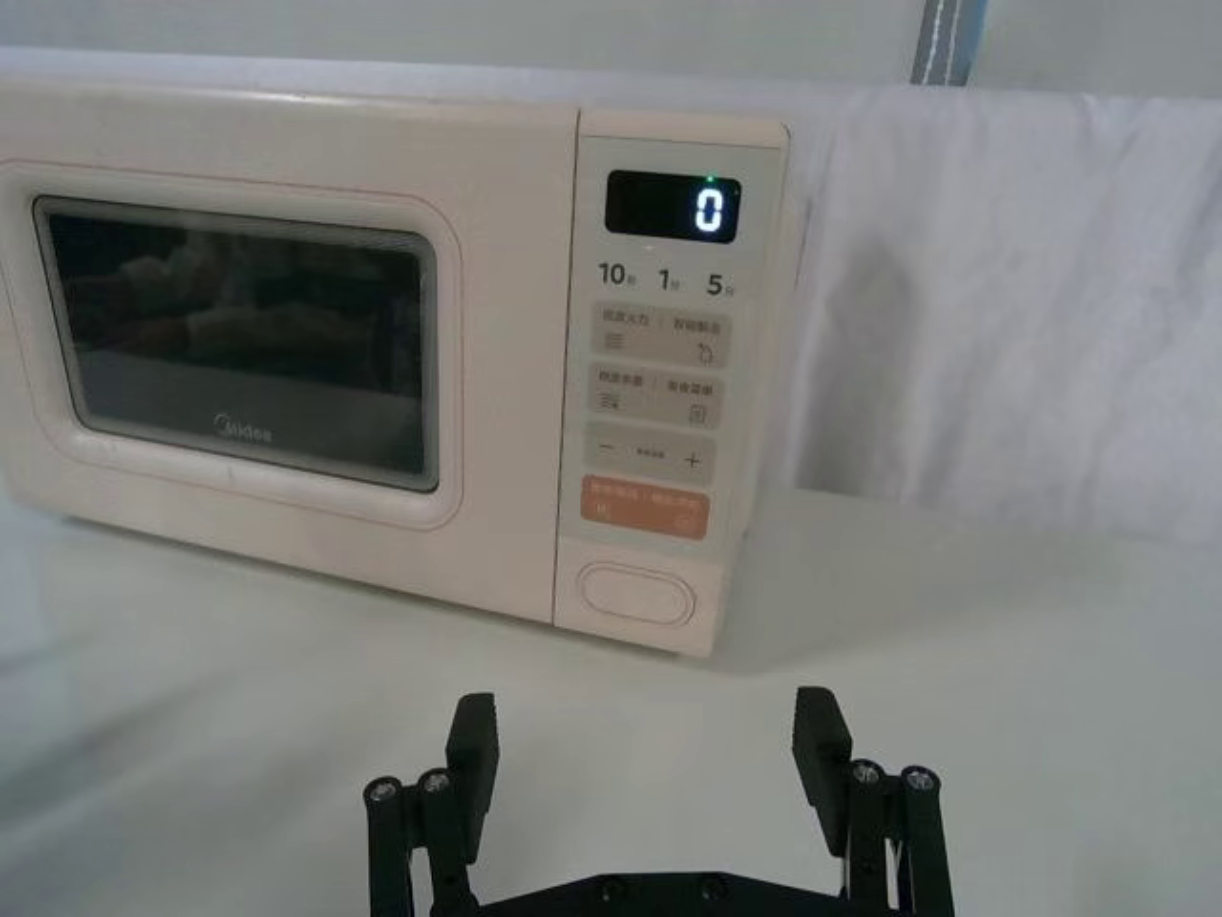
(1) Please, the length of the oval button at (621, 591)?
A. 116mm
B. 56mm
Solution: B
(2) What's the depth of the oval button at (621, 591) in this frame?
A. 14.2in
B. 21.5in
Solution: A
